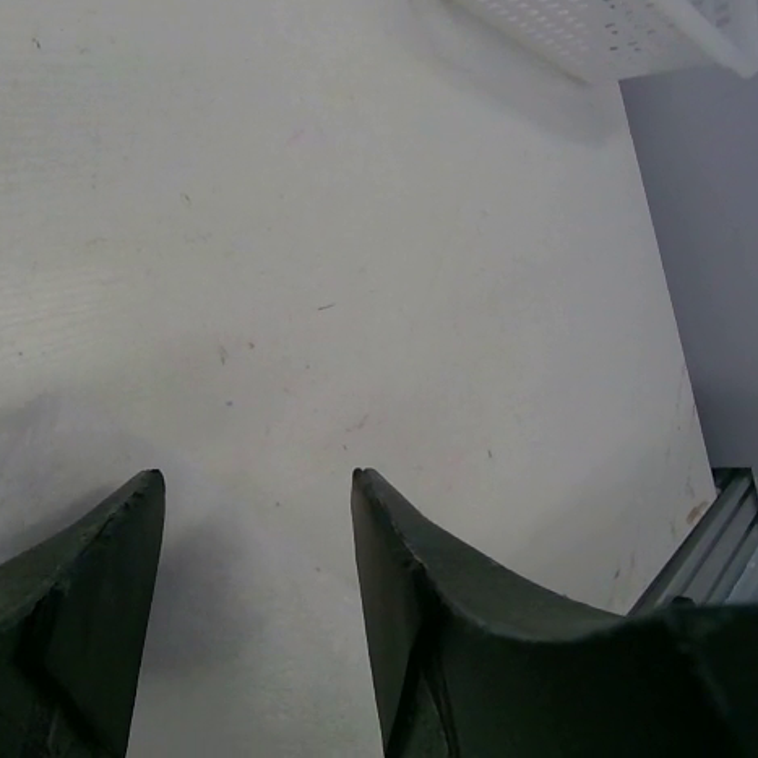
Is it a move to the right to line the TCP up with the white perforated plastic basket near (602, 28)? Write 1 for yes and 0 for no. 1
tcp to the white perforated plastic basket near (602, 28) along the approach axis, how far 33.2 cm
